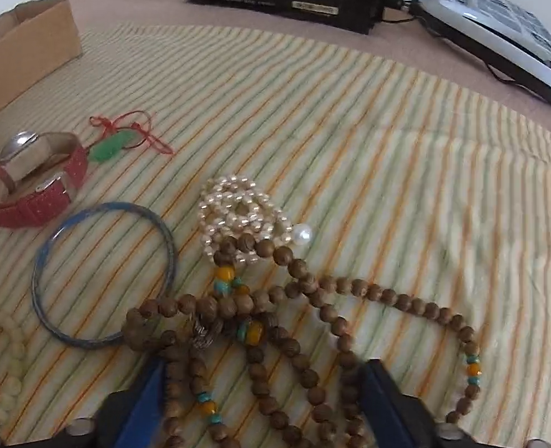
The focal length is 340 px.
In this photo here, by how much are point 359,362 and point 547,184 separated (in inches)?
7.28

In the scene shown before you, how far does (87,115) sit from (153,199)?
105mm

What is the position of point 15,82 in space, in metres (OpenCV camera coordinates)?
(-0.225, -0.136, 0.219)

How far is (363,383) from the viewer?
0.335 feet

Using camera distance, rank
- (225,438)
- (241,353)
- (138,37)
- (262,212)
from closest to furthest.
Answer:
1. (225,438)
2. (241,353)
3. (262,212)
4. (138,37)

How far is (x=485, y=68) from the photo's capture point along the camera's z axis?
28.9 centimetres

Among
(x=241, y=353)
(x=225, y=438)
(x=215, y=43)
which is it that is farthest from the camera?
(x=215, y=43)

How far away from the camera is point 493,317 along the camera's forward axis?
0.404 feet

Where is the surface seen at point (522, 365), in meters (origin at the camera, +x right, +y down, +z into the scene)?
(0.109, 0.056, 0.110)

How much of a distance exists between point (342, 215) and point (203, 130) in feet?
0.299

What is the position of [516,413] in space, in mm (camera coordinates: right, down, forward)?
(101, 72, 98)

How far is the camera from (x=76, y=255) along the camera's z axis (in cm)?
13.6

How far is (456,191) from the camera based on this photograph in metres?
0.164

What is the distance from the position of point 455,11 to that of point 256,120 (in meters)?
0.420

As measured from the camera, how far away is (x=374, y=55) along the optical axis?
25.2 cm

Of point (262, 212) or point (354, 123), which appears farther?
point (354, 123)

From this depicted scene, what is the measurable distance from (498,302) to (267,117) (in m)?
0.155

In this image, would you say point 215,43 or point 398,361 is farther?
point 215,43

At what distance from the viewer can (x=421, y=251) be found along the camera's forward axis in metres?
0.141

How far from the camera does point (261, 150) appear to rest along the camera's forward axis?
0.572 feet

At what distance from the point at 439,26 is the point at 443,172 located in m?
0.249

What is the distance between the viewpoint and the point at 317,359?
11.4 cm

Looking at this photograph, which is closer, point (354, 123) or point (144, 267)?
point (144, 267)
